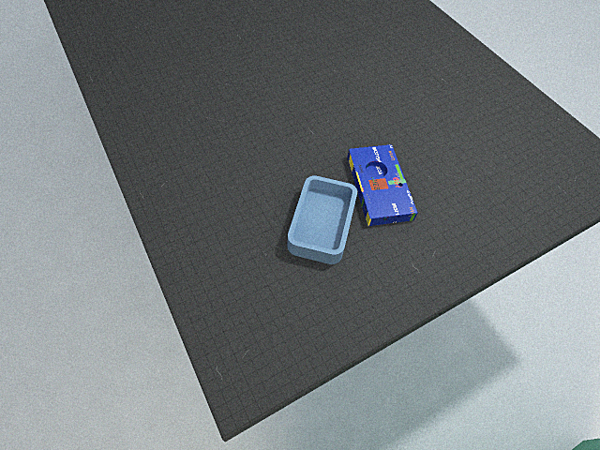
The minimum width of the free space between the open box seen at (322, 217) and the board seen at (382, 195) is 0.9cm.
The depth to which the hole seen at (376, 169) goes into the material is 1.0cm.
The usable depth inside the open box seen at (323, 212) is 2.0cm.
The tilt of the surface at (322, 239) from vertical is 90°.
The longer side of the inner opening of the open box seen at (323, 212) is 10.0cm.
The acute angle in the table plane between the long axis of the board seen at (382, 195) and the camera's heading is 13°.
